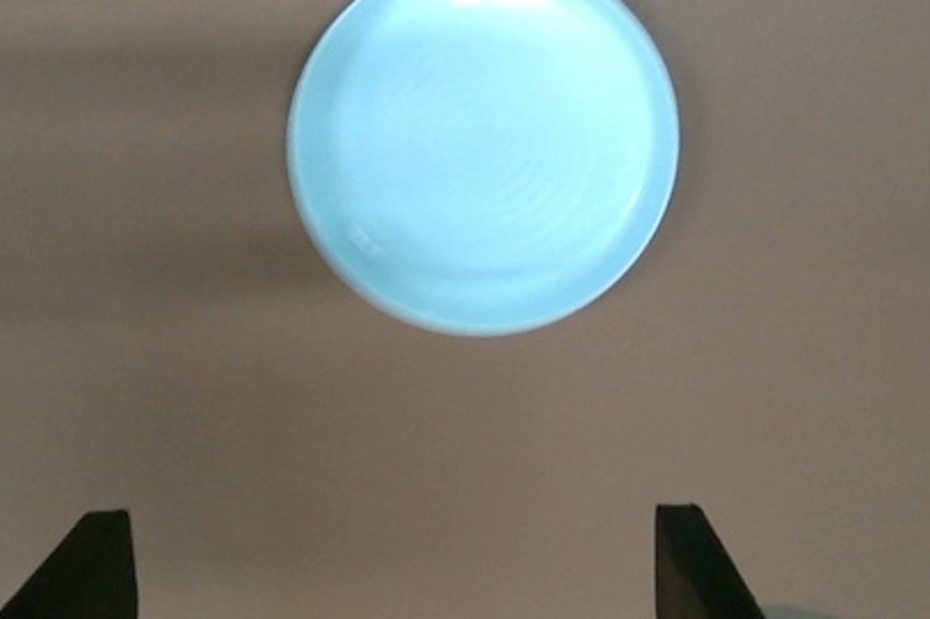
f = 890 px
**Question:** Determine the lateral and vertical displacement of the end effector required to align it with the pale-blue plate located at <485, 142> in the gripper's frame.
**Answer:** 2.9 centimetres right / 5.7 centimetres up

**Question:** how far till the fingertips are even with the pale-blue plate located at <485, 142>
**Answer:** 27.7 centimetres

